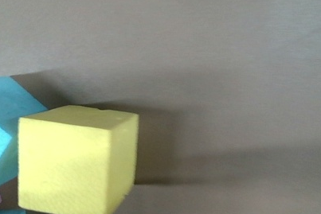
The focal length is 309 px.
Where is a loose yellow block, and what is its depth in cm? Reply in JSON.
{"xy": [74, 162], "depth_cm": 18.3}
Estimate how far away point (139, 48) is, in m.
0.229
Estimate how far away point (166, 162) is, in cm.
23.8
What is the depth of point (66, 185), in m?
0.186
